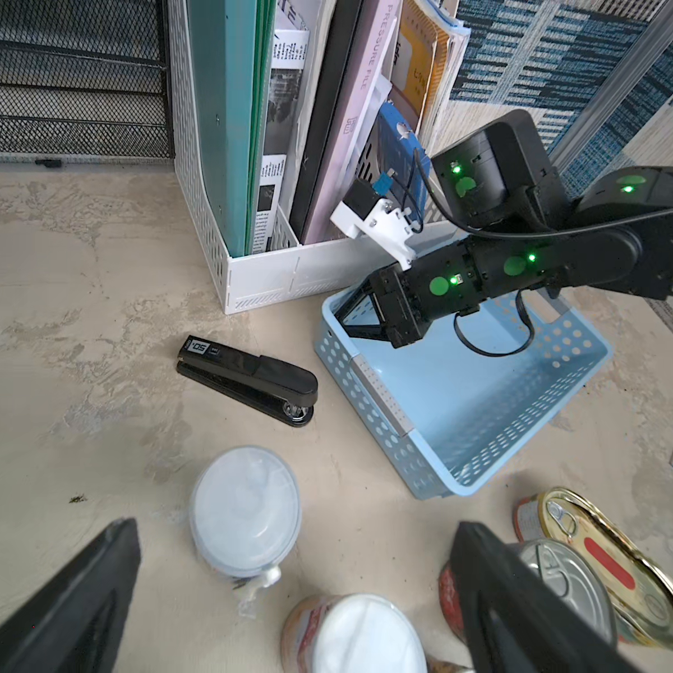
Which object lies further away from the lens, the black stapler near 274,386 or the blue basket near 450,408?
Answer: blue basket
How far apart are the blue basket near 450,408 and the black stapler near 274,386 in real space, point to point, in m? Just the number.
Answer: 0.22
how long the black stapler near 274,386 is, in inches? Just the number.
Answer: 6
